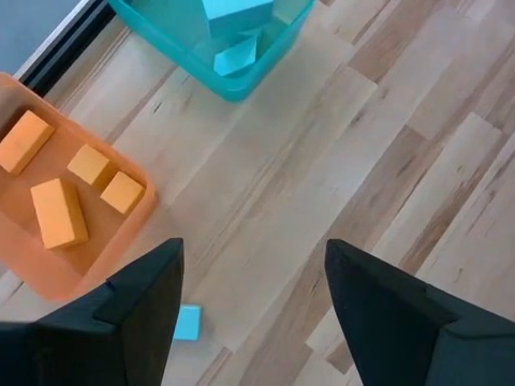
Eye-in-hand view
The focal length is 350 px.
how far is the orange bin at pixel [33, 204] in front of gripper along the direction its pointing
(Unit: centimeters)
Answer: 19.8 cm
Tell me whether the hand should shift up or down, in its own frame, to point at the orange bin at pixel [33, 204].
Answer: down
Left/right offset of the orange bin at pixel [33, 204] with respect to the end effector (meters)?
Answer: 0.189 m left
